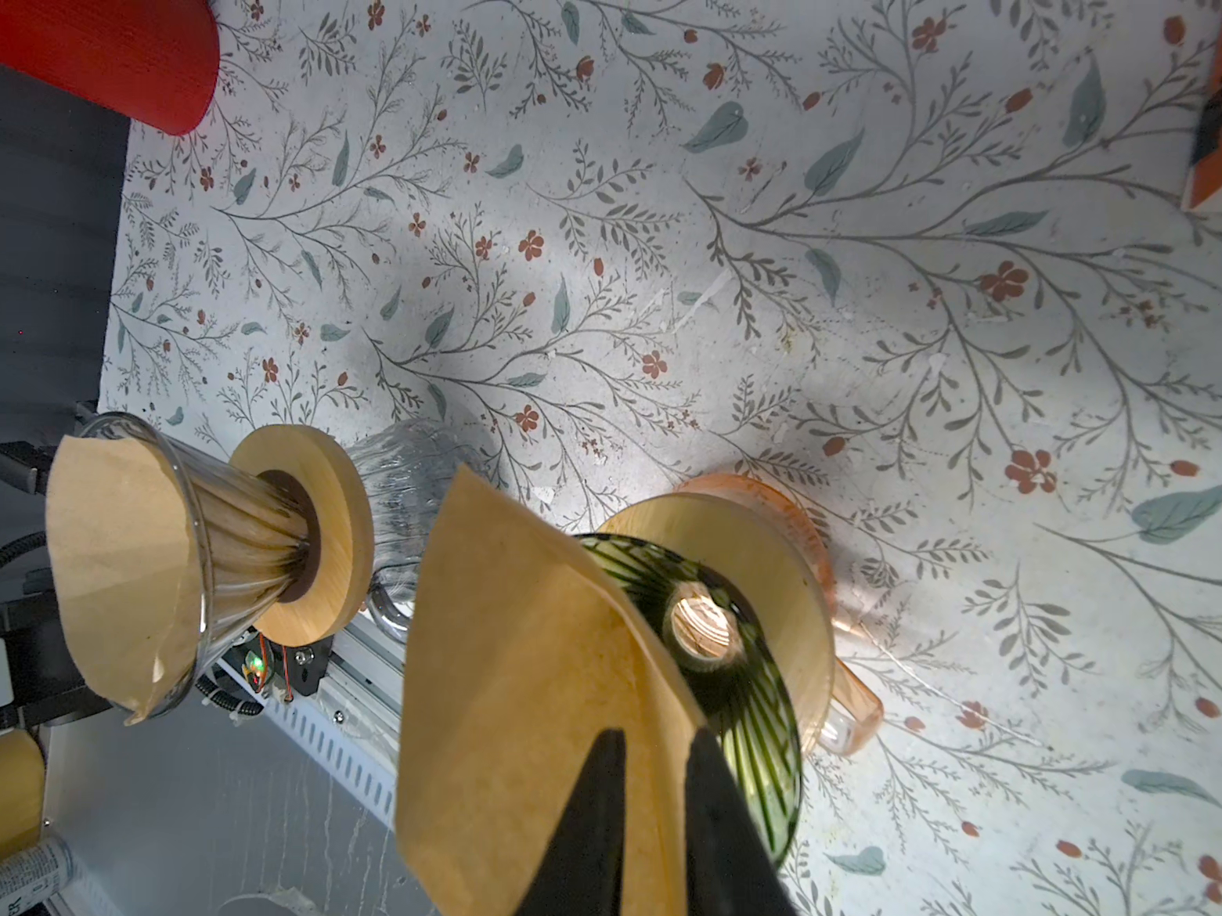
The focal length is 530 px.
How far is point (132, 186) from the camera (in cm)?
47.5
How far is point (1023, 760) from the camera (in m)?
0.229
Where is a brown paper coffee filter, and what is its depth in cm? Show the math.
Location: (121, 546)
Opposite edges: (102, 439), (152, 710)
Apparent span = √((152 − 102)² + (710 − 439)²) = 276 px
True span ≈ 9.4 cm
Depth = focal length × true span ÷ apparent span = 530 × 9.4 ÷ 276 = 18.1 cm
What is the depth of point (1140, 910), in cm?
21.6
